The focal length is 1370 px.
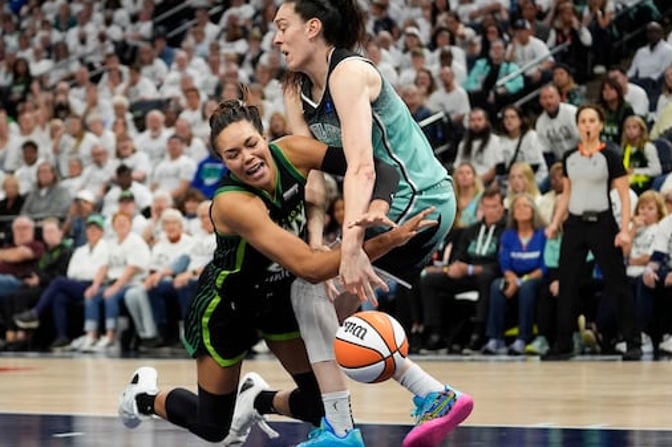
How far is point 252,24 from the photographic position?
1751 cm

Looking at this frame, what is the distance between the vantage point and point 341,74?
15.0ft

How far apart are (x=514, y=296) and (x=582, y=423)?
5.39 metres

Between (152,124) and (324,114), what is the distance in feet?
34.2

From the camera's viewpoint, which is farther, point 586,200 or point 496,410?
point 586,200

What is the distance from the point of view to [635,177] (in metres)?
11.3

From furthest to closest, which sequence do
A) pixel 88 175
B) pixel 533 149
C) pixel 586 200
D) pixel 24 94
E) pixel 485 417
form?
pixel 24 94 > pixel 88 175 > pixel 533 149 > pixel 586 200 > pixel 485 417

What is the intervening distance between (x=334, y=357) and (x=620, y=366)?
5117 millimetres

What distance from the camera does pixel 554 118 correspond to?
1212 cm

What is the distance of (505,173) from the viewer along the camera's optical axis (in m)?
12.4

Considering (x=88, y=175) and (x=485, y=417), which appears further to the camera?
(x=88, y=175)

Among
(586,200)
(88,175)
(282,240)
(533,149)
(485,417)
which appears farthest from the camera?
(88,175)

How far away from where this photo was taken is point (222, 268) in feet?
16.0

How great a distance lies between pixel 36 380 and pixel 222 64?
7852 mm

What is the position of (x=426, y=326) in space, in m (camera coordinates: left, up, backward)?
(-0.77, -0.88, -11.56)

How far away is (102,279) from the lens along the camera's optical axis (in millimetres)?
12980

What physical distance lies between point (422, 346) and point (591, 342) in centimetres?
149

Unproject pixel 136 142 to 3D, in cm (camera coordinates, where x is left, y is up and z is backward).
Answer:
(224, 91, -1527)

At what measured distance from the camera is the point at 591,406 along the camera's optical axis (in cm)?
656

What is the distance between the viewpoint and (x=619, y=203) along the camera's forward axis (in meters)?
10.8

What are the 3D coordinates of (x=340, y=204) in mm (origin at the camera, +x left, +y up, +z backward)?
(-39, 156, -11487)

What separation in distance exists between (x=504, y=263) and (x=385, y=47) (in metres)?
4.27

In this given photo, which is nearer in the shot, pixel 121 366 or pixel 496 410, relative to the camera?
pixel 496 410
